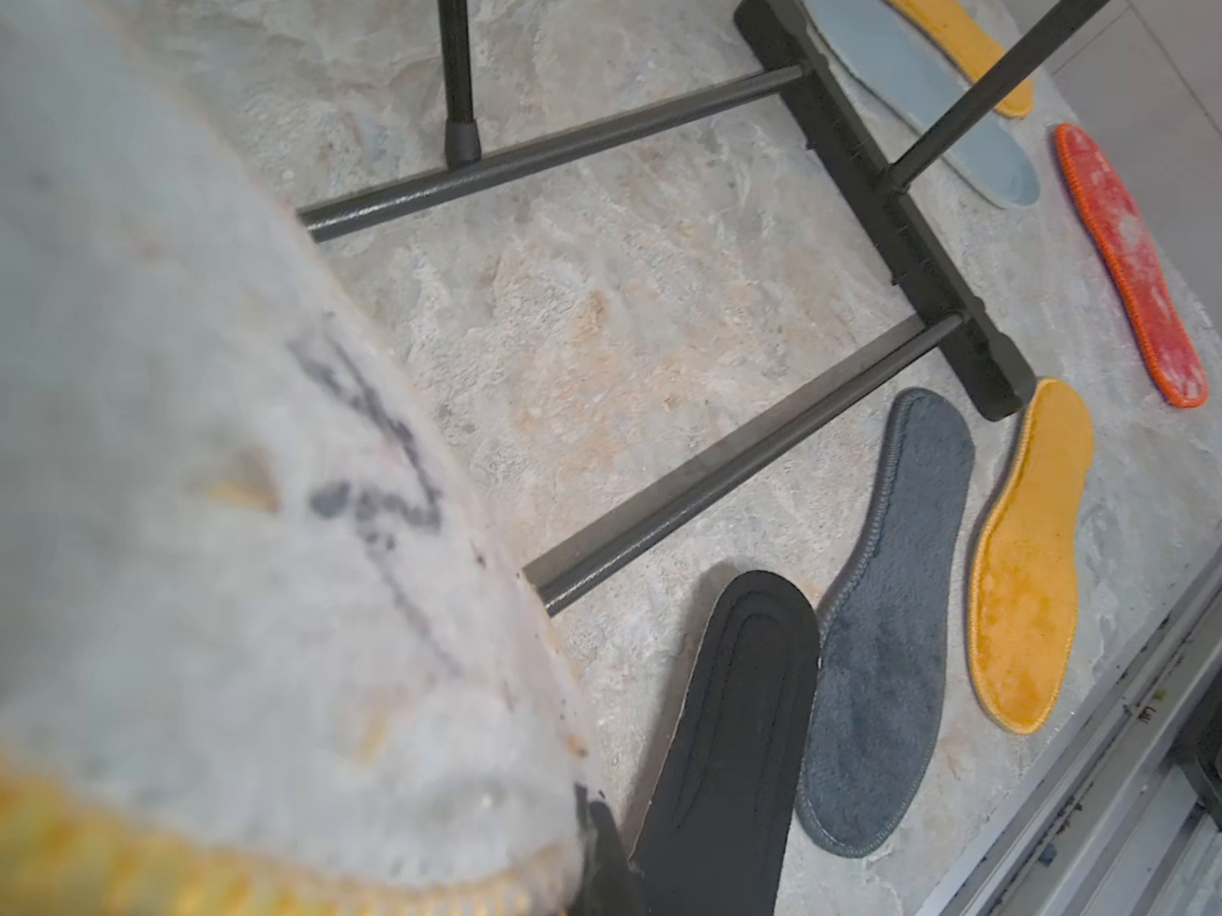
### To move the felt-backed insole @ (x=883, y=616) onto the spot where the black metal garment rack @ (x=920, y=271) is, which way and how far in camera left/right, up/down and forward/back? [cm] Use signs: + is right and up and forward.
(+6.8, +19.7, +8.5)

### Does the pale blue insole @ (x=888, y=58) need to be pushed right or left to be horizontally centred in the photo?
left

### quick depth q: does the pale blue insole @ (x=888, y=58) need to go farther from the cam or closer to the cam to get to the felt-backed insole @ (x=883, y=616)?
closer

